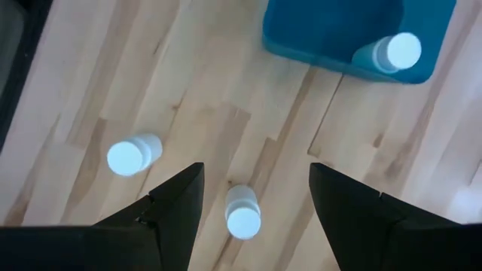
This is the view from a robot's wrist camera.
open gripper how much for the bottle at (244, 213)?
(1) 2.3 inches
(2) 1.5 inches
2

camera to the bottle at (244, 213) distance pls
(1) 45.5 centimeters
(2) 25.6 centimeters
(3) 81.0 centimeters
2

